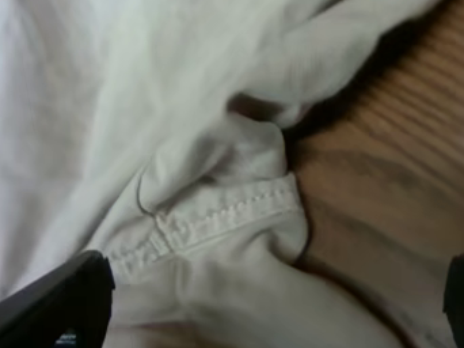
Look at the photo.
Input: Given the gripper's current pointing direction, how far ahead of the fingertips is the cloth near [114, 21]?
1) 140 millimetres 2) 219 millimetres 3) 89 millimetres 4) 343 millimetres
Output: 1)
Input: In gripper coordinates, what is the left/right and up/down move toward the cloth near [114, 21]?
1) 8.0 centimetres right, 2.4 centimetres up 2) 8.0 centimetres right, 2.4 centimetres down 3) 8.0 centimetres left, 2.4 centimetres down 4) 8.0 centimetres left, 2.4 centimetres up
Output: 4)
